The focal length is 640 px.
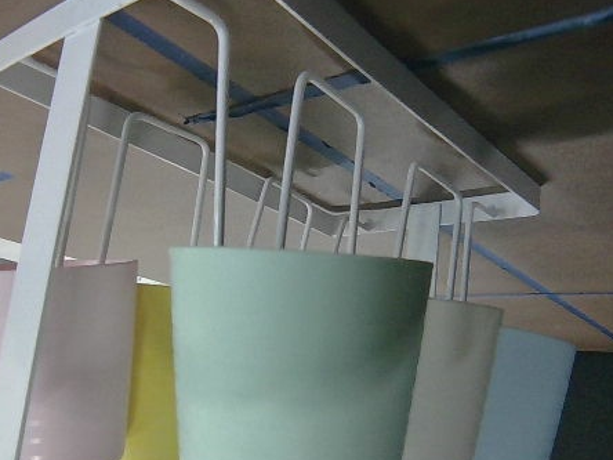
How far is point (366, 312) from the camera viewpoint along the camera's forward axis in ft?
0.495

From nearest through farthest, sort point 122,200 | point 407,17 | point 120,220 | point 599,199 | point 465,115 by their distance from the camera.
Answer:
point 407,17, point 465,115, point 599,199, point 122,200, point 120,220

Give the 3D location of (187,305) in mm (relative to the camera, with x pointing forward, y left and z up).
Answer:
(161, 30, -19)

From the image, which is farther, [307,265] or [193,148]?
[193,148]

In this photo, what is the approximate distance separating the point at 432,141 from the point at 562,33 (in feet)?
0.300

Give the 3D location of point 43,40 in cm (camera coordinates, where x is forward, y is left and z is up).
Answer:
(21.5, 8.8, 6.4)

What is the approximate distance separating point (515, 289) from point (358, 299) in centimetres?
46.3

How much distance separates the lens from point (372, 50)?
0.707ft

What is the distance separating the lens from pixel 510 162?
0.302m

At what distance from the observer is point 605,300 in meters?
0.582

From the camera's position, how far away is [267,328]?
14.8 cm

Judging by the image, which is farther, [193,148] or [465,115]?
[193,148]

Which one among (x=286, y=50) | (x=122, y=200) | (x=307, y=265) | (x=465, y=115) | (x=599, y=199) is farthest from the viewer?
(x=122, y=200)

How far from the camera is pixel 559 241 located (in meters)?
0.419

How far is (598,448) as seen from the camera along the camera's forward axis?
909mm

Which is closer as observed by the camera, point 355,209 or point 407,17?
point 407,17

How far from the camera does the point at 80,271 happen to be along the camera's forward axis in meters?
0.223

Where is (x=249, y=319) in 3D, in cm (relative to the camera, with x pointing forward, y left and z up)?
(14.9, 1.3, -2.1)

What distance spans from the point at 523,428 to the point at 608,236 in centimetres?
18.3

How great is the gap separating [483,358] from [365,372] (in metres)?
0.087

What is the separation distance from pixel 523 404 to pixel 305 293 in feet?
0.515

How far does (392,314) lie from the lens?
0.156 m

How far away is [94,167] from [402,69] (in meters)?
0.212
